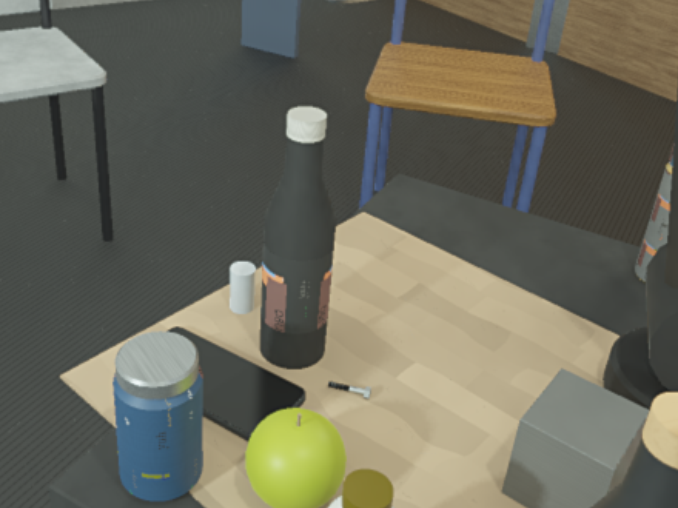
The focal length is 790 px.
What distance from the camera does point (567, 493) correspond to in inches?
22.65

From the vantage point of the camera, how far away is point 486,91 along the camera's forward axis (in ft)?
6.226

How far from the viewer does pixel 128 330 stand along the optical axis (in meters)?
1.765

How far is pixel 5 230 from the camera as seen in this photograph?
2.058 m

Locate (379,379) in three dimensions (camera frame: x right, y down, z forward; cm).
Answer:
(3.4, 10.9, 70.7)

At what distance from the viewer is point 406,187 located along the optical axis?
1017mm

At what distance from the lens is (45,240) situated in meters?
2.031

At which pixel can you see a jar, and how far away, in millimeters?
(159,416), 528 millimeters

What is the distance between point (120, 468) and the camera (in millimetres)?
575

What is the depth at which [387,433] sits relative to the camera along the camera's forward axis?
655 millimetres

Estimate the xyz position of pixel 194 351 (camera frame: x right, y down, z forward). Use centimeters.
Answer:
(-9.9, 6.6, 54.5)
